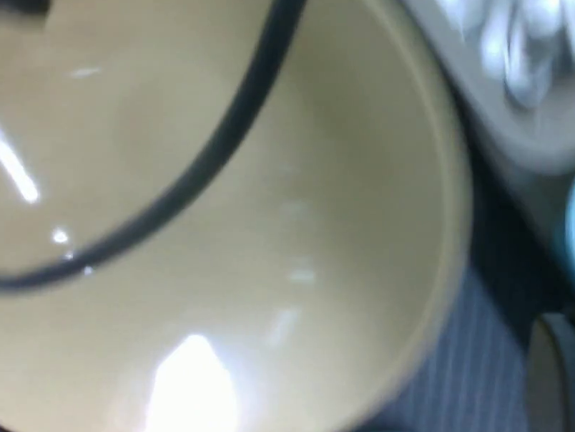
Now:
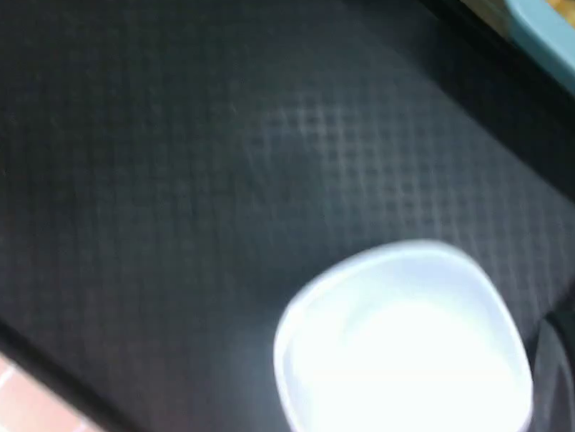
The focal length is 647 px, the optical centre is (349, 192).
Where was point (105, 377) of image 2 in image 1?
out of view
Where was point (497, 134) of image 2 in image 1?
[516, 334]
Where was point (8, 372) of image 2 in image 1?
out of view
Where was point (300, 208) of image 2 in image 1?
hidden
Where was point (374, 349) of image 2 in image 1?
out of view
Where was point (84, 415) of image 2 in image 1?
out of view
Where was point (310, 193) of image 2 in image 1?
hidden
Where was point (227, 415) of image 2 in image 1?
out of view
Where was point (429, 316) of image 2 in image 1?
out of view
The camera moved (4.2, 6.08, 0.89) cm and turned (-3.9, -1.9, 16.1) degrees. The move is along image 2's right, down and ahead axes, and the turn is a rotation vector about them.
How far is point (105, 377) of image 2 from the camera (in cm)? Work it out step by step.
Match in image 1: out of view, so can't triangulate
Estimated depth ≈ 34.8 cm
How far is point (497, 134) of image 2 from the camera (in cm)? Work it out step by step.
Match in image 1: (516, 334)
Lens distortion: small
Corrected for the turn = (516, 334) rotated by (3.9, 1.9, -16.1) degrees = (564, 236)
Parallax in y = 236 − 134 = 102 px
Pixels from centre = 236 − 192 = 44 px
Depth = (focal length × move down − pixels from centre × move ahead) ÷ parallax = (647 × 6.08 − 44 × 0.89) ÷ 102 = (3933.76 − 39.16) ÷ 102 = 3894.6 ÷ 102 = 38.2 cm
